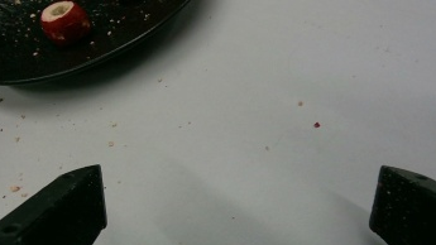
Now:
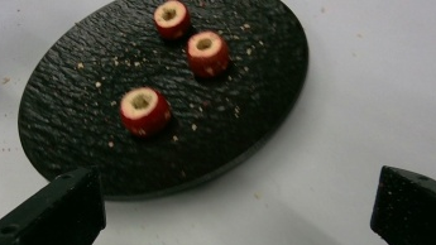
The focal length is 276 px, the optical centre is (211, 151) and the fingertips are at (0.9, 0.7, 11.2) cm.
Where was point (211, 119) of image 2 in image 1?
[125, 26]
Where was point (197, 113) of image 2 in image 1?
[114, 23]
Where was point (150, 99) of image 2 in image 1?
[68, 7]
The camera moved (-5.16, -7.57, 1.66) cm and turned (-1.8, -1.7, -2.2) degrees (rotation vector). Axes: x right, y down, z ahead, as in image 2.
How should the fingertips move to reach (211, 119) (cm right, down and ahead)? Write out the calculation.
Match in image 1: (125, 26)
Lens distortion: small
Without the rotation = (125, 26) rotated by (1.8, 1.7, 2.2) degrees = (138, 13)
Parallax in y = 13 - 119 = -106 px
Pixels from centre = 13 - 151 = -138 px
Depth = (focal length × move down - pixels from centre × move ahead) / parallax = (276 × (-7.57) - (-138) × 1.66) / (-106) = (-2089.32 - (-229.08)) / (-106) = -1860.24 / (-106) = 17.5 cm
Right of the camera = (x - centre x) × depth / focal length = (211 - 211) × 17.5 / 276 = 0.0 cm
Down from the camera = (y - centre y) × depth / focal length = (119 - 151) × 17.5 / 276 = -2.0 cm
Offset = (right, down, depth) - fingertips = (0.0, -2.0, 17.5) - (0.9, 0.7, 11.2) = (-0.9, -2.7, 6.3) cm
Between the fingers? no
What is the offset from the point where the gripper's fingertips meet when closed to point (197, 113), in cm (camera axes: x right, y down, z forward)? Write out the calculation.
Match in image 1: (114, 23)
Lens distortion: small
Without the rotation = (114, 23) rotated by (1.8, 1.7, 2.2) degrees = (127, 10)
Parallax in y = 10 - 113 = -103 px
Pixels from centre = 10 - 151 = -141 px
Depth = (focal length × move down - pixels from centre × move ahead) / parallax = (276 × (-7.57) - (-141) × 1.66) / (-103) = (-2089.32 - (-234.06)) / (-103) = -1855.26 / (-103) = 18.0 cm
Right of the camera = (x - centre x) × depth / focal length = (197 - 211) × 18.0 / 276 = -0.9 cm
Down from the camera = (y - centre y) × depth / focal length = (113 - 151) × 18.0 / 276 = -2.5 cm
Offset = (right, down, depth) - fingertips = (-0.9, -2.5, 18.0) - (0.9, 0.7, 11.2) = (-1.8, -3.2, 6.8) cm
Between the fingers? no
